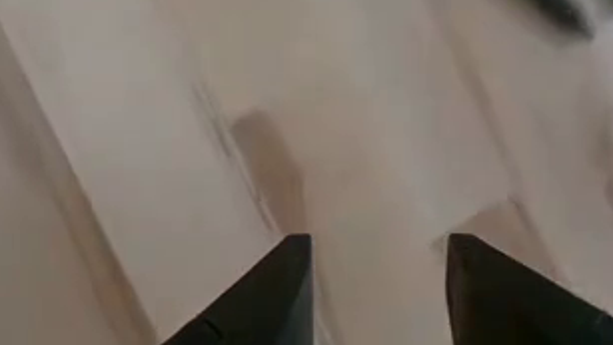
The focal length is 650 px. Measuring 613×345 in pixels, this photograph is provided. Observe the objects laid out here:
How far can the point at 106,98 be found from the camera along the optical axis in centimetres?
17.6

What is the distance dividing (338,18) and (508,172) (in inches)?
3.14

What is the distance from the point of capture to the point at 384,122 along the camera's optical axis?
0.206 m

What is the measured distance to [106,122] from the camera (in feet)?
0.577

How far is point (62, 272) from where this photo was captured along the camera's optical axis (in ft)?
0.559

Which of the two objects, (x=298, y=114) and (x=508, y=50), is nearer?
(x=298, y=114)

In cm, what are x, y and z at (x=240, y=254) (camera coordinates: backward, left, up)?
(-18.7, 1.9, -2.3)

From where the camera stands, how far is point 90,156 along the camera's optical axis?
17.4 centimetres

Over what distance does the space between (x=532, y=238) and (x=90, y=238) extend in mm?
145

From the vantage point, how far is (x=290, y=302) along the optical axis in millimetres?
79

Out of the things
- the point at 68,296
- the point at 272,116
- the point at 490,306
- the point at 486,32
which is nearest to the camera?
the point at 490,306

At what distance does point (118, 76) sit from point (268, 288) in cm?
11.2

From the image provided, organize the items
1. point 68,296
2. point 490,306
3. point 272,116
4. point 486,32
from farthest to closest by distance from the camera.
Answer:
1. point 486,32
2. point 272,116
3. point 68,296
4. point 490,306

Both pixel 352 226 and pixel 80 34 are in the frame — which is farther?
pixel 352 226

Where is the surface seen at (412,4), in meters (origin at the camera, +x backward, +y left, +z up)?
(-0.212, -0.035, 0.056)

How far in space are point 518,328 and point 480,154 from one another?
150 millimetres

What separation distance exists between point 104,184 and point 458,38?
0.407 feet

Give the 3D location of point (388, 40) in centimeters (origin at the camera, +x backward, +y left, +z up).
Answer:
(-20.8, -2.7, 4.3)

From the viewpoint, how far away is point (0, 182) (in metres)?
0.166

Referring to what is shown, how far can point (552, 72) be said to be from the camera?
232mm

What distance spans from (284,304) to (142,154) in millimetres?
111

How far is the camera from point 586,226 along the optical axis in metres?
0.234
